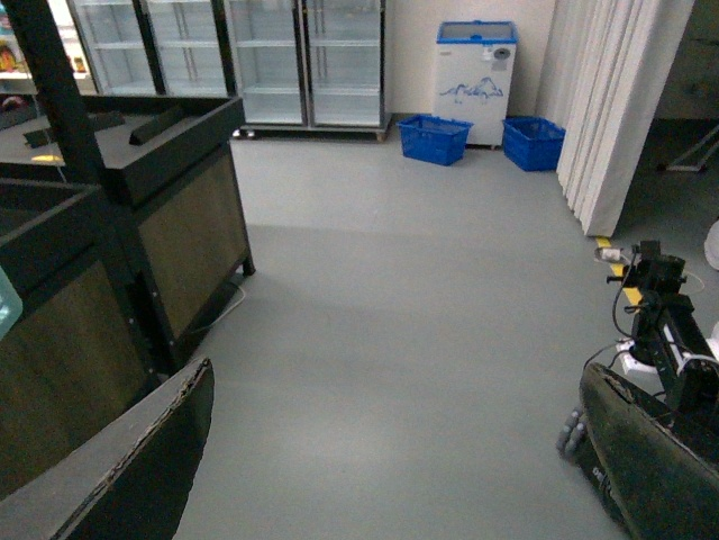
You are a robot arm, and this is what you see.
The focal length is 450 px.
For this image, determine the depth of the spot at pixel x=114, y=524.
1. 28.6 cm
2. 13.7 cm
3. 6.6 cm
3. 6.6 cm

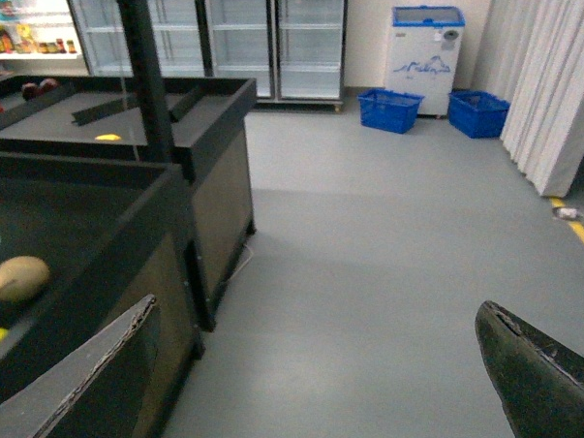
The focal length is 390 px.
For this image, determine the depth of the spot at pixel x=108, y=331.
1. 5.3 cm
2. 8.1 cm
2. 8.1 cm

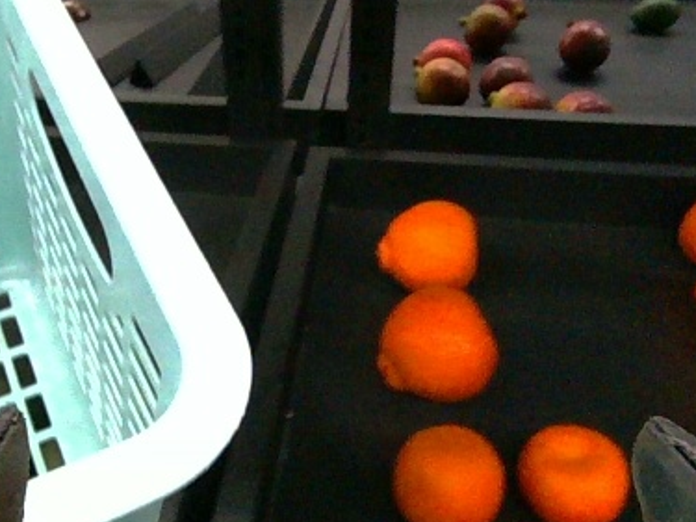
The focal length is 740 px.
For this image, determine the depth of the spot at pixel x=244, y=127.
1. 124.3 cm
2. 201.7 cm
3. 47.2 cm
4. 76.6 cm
4. 76.6 cm

